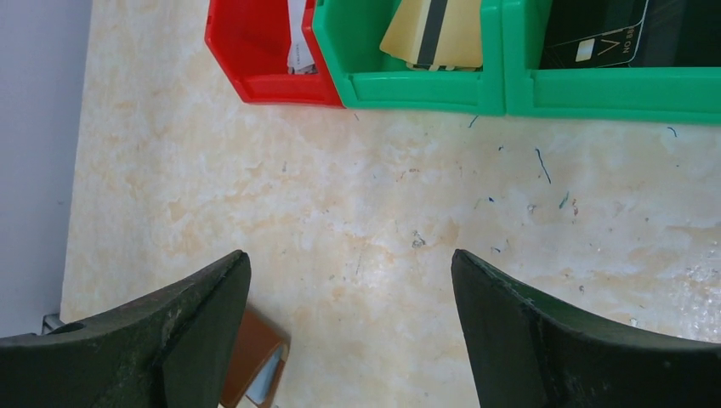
How far into the scene is pixel <366, 314>, counting from the camera? I need it in centimeters. Reply in plain English.
30.0cm, roughly.
Could you check which is nearer to the camera, pixel <17, 234> or pixel <145, 335>? Reply in plain English.
The closer one is pixel <145, 335>.
From where this photo was taken, how far away is pixel <1, 241>? I need it in centimeters. Reply in plain English.
It's roughly 60.8cm from the lens.
What's the spatial distance between pixel <503, 104> and pixel <699, 133>? I need it in centimeters. Reply in plain English.
Roughly 10.1cm.
